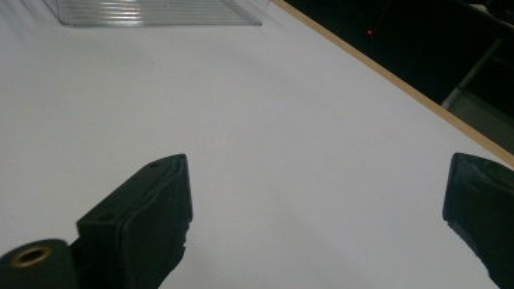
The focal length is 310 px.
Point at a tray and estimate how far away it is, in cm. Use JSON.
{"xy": [145, 6], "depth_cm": 35.5}
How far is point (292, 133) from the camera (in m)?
0.275
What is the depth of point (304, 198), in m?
0.222
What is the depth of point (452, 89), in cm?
156.9
